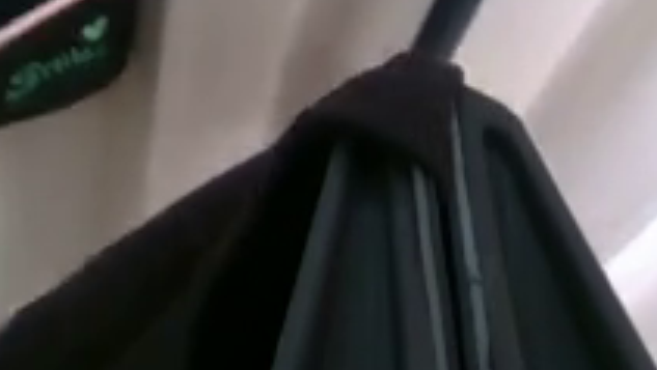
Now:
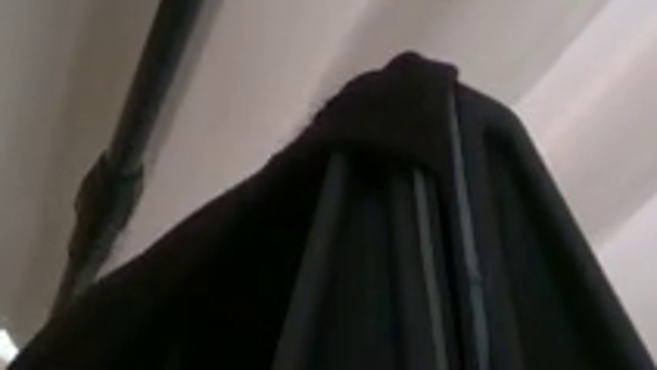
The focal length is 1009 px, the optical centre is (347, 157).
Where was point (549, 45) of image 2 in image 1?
out of view
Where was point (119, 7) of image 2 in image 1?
[333, 37]
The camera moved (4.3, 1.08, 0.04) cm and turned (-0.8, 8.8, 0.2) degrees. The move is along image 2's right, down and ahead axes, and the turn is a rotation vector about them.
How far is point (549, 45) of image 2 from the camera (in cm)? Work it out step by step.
Match in image 1: out of view, so can't triangulate
Depth ≈ 71.0 cm
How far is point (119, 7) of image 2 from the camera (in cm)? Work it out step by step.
Match in image 1: (333, 37)
Lens distortion: small
With the camera's turn undone = (333, 37) rotated by (0.8, -8.8, -0.2) degrees = (176, 21)
Disparity in x = 176 - 119 = 57 px
Pixels from centre = 176 - 347 = -171 px
Depth = (focal length * move right - pixels from centre * move ahead) / disparity = (1009 * 4.3 - (-171) * 0.04) / 57 = (4338.7 - (-6.84)) / 57 = 4345.54 / 57 = 76.2 cm
